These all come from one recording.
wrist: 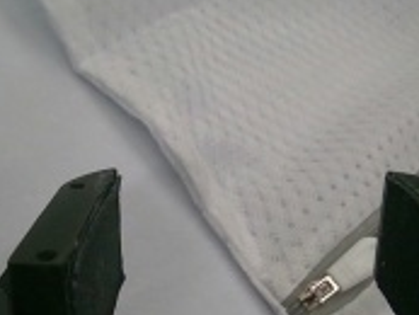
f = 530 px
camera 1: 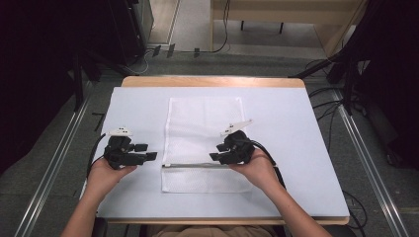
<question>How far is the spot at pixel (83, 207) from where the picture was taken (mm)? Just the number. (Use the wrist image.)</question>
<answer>89</answer>
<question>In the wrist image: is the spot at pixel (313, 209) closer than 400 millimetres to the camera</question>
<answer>Yes</answer>
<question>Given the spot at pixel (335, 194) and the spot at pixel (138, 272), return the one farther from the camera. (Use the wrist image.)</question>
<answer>spot at pixel (335, 194)</answer>
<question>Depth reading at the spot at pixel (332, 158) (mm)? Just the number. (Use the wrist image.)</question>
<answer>192</answer>
